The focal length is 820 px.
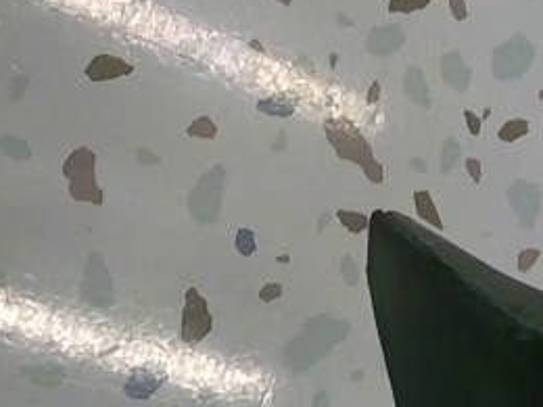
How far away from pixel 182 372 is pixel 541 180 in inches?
6.23

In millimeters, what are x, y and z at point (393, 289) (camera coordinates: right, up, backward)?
(19, -13, -138)

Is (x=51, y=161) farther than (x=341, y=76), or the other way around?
(x=341, y=76)

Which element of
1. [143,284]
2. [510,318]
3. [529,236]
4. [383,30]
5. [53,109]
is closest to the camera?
[510,318]

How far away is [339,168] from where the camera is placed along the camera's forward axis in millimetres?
296

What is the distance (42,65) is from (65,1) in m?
0.022

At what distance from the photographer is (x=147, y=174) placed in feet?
0.879

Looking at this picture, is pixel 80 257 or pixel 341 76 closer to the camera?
pixel 80 257

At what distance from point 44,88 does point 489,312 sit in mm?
184

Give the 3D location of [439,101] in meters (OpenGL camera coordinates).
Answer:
(0.062, 0.038, -0.309)

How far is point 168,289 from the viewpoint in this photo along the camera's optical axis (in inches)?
10.93

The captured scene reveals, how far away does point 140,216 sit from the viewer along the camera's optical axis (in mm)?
270

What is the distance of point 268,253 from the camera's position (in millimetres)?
290

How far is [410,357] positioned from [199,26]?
165 mm

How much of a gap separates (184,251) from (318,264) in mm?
50

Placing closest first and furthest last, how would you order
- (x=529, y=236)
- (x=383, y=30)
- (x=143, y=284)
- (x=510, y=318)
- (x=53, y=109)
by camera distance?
1. (x=510, y=318)
2. (x=53, y=109)
3. (x=143, y=284)
4. (x=383, y=30)
5. (x=529, y=236)

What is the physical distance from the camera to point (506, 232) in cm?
33.0

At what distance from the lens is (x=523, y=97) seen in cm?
32.4

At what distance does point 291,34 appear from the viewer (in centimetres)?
28.1

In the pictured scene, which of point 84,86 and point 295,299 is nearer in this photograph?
point 84,86

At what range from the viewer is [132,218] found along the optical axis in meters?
0.268

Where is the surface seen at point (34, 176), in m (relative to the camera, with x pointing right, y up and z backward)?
(-0.075, 0.008, -0.253)
